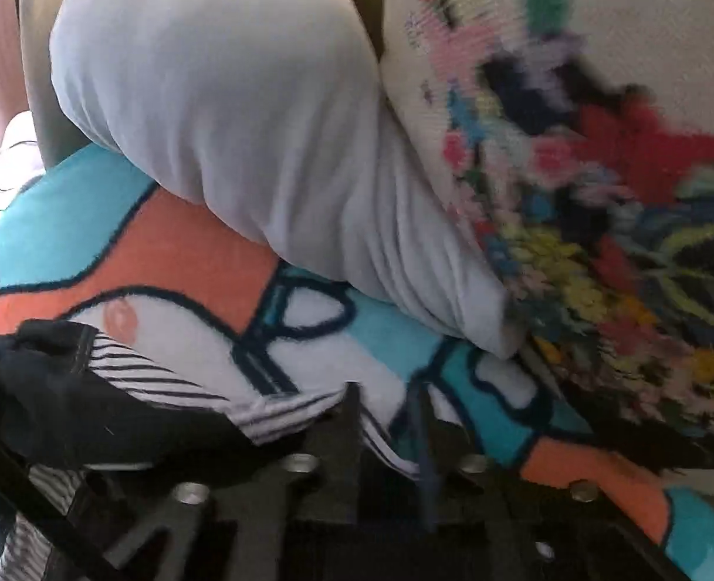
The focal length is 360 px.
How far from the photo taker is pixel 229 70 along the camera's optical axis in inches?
4.46

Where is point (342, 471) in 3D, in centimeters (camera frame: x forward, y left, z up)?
(7.7, 0.4, -4.2)

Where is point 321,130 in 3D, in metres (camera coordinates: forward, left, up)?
(0.131, 0.015, 0.062)

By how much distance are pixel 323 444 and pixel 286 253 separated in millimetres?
106

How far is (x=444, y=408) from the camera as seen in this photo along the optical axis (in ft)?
0.55

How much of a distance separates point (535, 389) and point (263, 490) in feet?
0.53

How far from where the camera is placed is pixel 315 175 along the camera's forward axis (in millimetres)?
139

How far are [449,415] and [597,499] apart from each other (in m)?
0.11

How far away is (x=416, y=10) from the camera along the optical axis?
0.266ft

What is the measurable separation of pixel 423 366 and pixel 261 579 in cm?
14.5

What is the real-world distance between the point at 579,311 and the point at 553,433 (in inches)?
4.32

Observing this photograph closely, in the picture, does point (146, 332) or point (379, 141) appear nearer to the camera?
point (379, 141)

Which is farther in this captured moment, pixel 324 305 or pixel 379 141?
pixel 324 305

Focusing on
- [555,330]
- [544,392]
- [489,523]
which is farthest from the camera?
[544,392]

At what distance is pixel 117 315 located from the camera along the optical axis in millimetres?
180

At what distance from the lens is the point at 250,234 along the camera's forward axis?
17.5cm

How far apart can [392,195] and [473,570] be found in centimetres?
13.4

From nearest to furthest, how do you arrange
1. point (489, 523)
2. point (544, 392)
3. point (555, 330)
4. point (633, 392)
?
1. point (489, 523)
2. point (633, 392)
3. point (555, 330)
4. point (544, 392)

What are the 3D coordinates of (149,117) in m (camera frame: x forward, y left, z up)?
(0.132, 0.097, 0.079)

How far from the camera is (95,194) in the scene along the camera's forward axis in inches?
9.17

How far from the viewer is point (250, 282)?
20.3cm

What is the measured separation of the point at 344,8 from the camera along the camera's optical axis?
0.12 m

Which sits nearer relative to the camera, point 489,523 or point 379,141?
point 489,523
